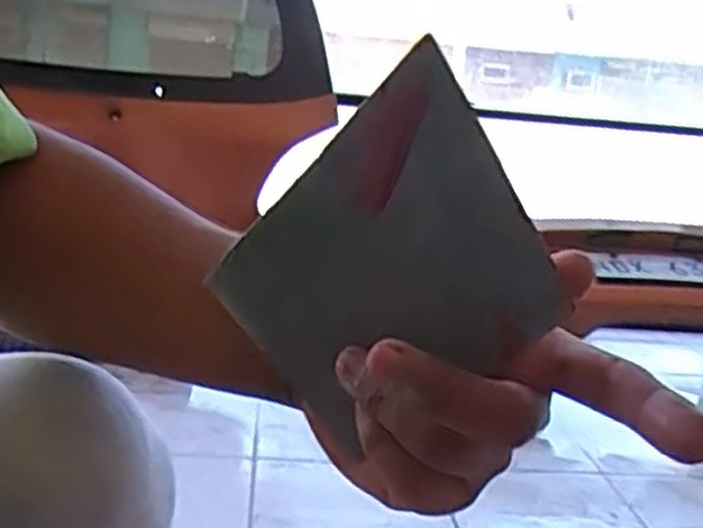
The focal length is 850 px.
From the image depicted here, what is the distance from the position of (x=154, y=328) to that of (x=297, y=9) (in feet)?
7.090

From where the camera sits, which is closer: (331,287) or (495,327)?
(495,327)

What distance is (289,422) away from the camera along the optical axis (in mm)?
1582

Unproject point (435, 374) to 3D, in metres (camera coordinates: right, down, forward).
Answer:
(0.026, 0.034, 0.261)

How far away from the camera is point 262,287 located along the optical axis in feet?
1.109

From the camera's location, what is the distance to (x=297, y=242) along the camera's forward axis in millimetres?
321

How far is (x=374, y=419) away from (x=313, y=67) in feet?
7.201

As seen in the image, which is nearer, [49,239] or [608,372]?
[608,372]

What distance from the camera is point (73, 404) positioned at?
15.81 inches

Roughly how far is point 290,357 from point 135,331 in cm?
9.8

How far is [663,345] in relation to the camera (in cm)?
257.3

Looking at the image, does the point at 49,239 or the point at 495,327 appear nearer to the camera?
the point at 495,327

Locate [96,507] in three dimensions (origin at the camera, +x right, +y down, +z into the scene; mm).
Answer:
(-110, 104, 366)

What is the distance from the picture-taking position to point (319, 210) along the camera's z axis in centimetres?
31.0

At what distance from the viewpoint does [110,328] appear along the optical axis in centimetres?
39.8

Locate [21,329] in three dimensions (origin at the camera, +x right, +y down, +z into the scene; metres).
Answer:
(-0.158, 0.032, 0.409)

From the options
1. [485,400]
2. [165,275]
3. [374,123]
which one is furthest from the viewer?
[165,275]

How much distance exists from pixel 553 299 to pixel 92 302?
8.82 inches

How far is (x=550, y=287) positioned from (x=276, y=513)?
1106mm

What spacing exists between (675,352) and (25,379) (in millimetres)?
2387

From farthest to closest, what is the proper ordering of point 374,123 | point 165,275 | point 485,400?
1. point 165,275
2. point 374,123
3. point 485,400

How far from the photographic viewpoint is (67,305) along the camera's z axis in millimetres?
397

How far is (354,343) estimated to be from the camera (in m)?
0.309
